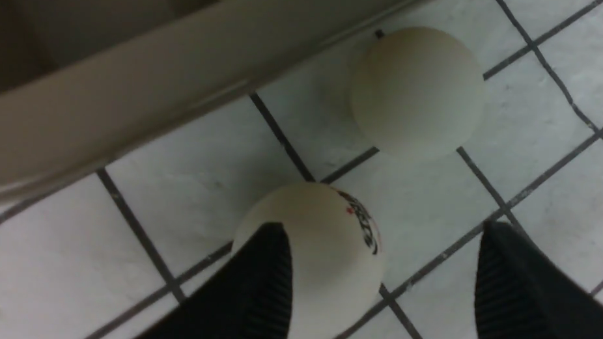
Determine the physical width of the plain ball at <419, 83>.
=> 3.9 cm
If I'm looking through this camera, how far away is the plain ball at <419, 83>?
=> 16.5 cm
